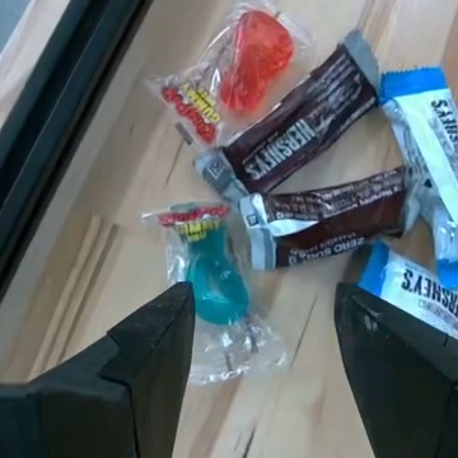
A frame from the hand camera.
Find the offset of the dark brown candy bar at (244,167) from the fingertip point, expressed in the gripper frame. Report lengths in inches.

left 0.2 inches / up 1.0 inches / forward 2.3 inches

